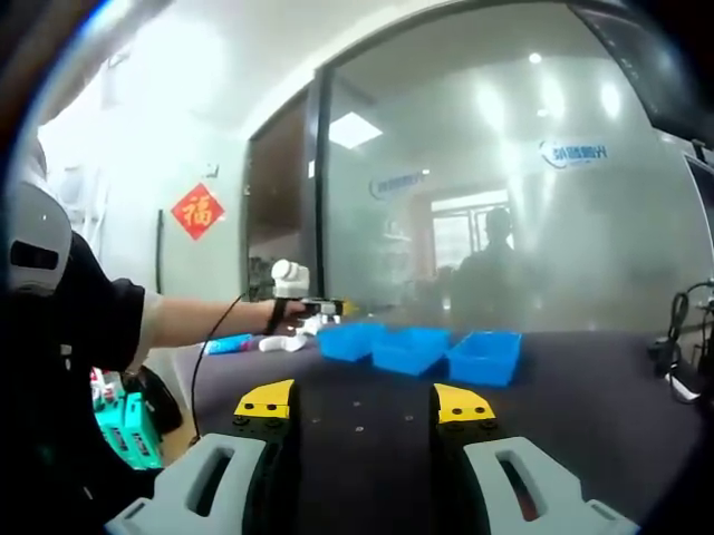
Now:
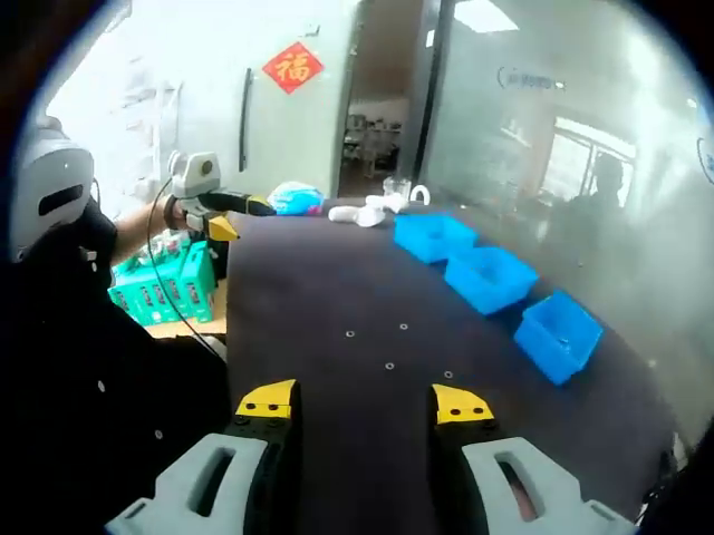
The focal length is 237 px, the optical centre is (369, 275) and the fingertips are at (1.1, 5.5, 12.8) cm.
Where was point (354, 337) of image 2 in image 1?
[320, 420]
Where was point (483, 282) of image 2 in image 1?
[407, 351]
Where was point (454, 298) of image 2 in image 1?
[388, 374]
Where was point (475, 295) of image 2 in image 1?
[405, 364]
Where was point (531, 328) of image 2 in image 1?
[462, 361]
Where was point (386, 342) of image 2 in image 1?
[348, 416]
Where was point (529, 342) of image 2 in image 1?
[464, 373]
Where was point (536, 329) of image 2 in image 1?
[466, 361]
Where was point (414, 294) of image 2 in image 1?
[354, 382]
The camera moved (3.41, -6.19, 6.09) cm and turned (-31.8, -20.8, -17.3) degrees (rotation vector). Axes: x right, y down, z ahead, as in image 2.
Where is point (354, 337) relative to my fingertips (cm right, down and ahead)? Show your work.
Match in image 1: (320, 420)
Lens distortion: too large to triangulate
Estimated depth ≈ 27.2 cm
Right of the camera ≈ -1.8 cm
Down from the camera ≈ 7.3 cm
Offset = (right, down, depth) − fingertips = (-1.8, 7.3, 27.2) − (1.1, 5.5, 12.8) = (-2.9, 1.8, 14.4) cm
If I closed now, would that point be between the fingertips? no
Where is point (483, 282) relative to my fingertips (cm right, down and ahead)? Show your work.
Match in image 1: (407, 351)
Lens distortion: too large to triangulate
Estimated depth ≈ 32.3 cm
Right of the camera ≈ 16.9 cm
Down from the camera ≈ 1.1 cm
Offset = (right, down, depth) − fingertips = (16.9, 1.1, 32.3) − (1.1, 5.5, 12.8) = (15.8, -4.4, 19.5) cm
If I closed now, would that point be between the fingertips? no
